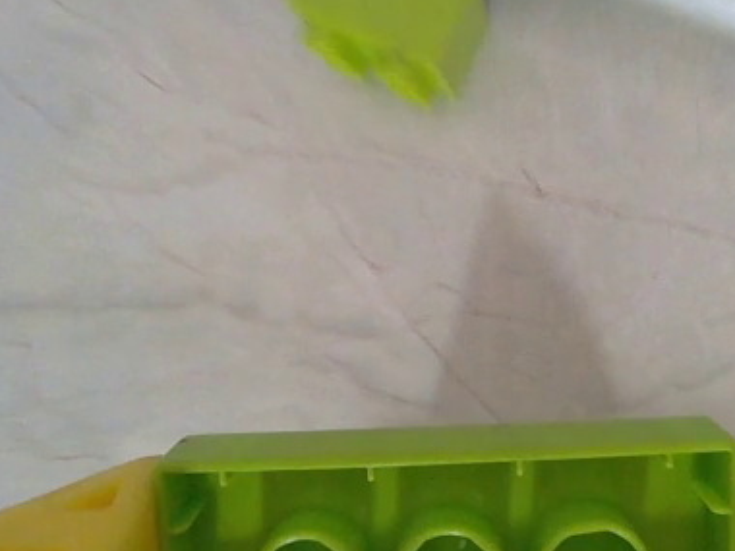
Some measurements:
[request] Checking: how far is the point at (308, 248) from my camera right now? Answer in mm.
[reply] 173 millimetres.
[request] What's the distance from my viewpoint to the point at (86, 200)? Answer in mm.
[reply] 187 millimetres.
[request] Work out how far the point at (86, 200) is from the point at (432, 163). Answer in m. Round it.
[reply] 0.08 metres.
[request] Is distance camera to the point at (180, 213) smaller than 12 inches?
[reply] Yep.
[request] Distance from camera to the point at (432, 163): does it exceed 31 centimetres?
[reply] Nope.
